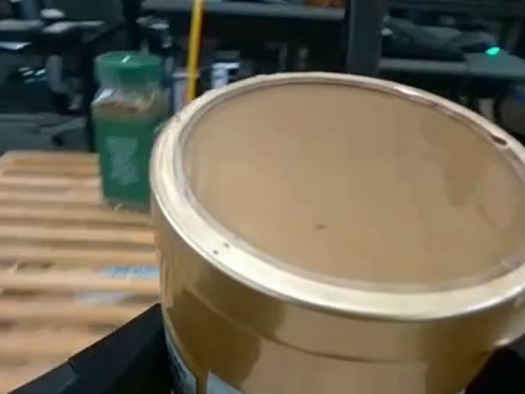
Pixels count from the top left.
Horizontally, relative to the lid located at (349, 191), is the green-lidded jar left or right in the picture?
left

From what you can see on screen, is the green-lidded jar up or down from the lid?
up

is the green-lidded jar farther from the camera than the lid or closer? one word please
farther

